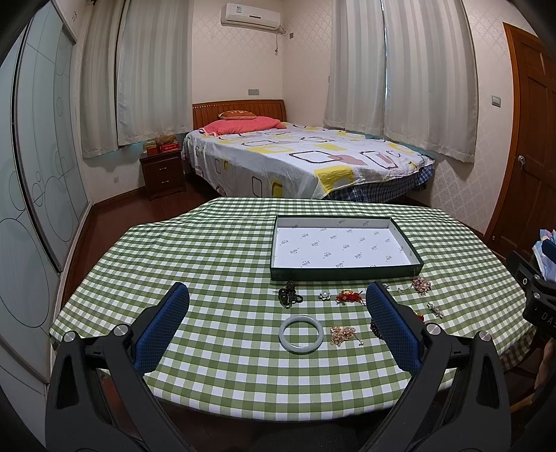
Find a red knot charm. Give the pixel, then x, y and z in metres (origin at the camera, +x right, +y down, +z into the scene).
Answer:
[348,296], at (0.125, 0.130, 0.357)

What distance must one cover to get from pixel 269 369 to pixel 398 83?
2161 mm

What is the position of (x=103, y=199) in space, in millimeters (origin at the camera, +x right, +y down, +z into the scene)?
(-2096, -302, 1919)

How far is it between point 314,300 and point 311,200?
472 millimetres

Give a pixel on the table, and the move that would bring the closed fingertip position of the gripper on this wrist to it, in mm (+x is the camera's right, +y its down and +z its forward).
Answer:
[215,257], offset (-142, 41, 341)

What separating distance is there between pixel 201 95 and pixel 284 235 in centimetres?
250.0

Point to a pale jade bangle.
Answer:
(301,334)

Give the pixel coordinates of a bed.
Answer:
(299, 156)

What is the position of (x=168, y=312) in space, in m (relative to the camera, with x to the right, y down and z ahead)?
(-0.052, 0.042, 0.086)

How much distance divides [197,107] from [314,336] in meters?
2.65

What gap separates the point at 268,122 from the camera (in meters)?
2.28

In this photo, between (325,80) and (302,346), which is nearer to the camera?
(302,346)

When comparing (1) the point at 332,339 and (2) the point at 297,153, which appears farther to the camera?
(2) the point at 297,153

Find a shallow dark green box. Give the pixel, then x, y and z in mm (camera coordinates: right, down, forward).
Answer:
[344, 272], at (126, 91, 390)

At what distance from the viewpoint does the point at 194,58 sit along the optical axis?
1.88 m

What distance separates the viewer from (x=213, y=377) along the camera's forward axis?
0.23m

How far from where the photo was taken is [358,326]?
1.009 ft

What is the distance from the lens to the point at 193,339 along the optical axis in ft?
0.94

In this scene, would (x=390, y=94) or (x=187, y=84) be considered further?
(x=187, y=84)

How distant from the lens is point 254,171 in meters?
1.10

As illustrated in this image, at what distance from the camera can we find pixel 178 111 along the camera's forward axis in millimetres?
2002

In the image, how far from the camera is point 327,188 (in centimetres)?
81.2

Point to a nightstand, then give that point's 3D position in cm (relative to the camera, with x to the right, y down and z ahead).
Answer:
(162, 172), at (-121.7, -54.7, 197.6)
